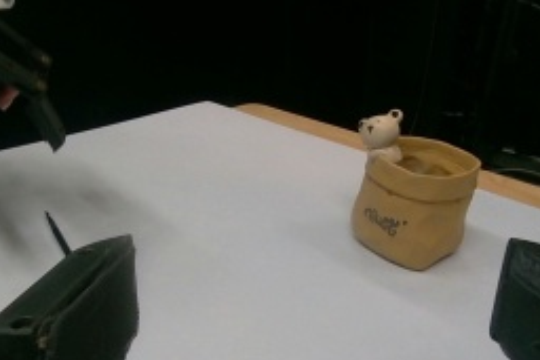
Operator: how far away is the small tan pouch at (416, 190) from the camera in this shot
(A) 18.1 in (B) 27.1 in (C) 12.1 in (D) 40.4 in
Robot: (C) 12.1 in
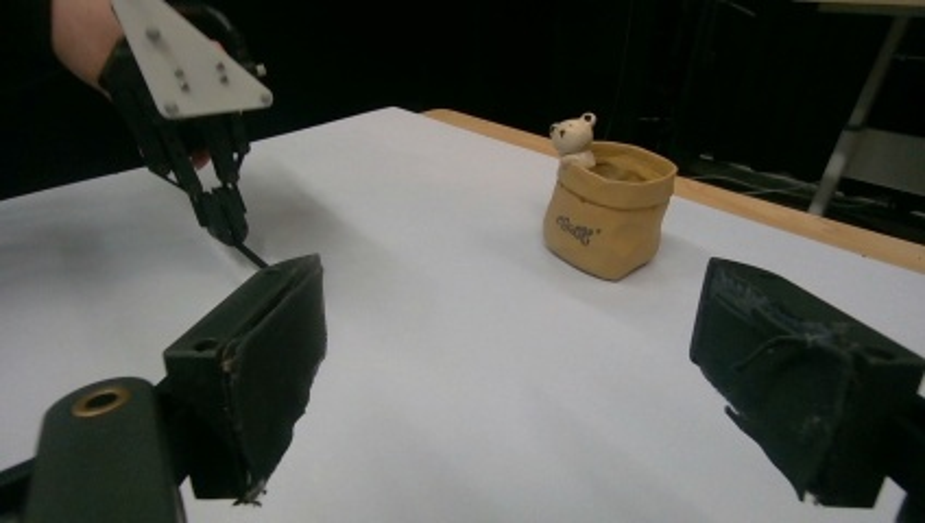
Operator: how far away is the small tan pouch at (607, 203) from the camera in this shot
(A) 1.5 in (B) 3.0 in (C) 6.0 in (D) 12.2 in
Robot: (D) 12.2 in
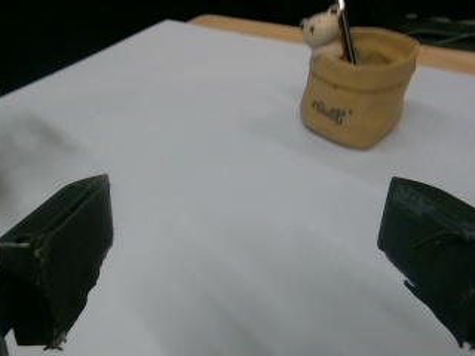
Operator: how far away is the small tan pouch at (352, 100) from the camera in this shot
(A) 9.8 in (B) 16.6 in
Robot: (A) 9.8 in
